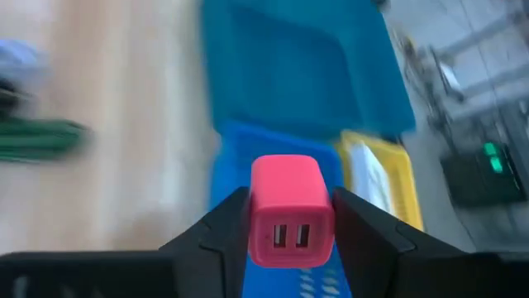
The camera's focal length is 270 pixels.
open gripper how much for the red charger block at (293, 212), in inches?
1.1 in
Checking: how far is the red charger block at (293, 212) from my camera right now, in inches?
3.6 in
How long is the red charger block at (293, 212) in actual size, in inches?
1.8 in
